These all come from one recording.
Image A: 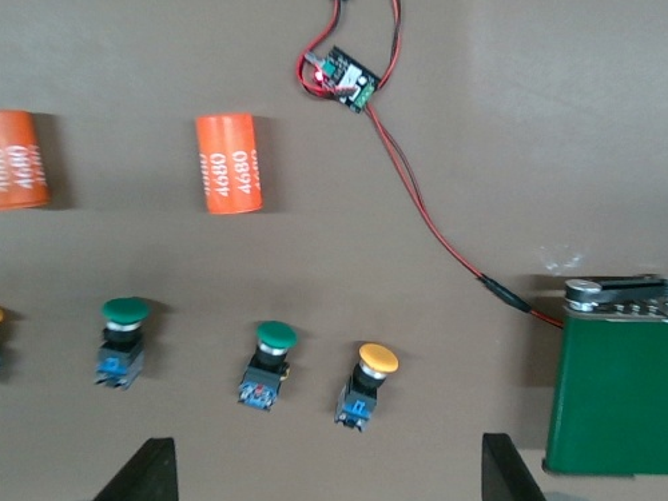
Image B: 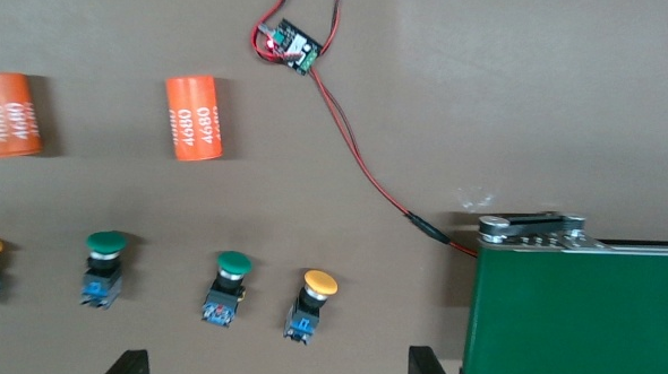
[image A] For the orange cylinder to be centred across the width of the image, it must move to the right.
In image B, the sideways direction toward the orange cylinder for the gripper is left.
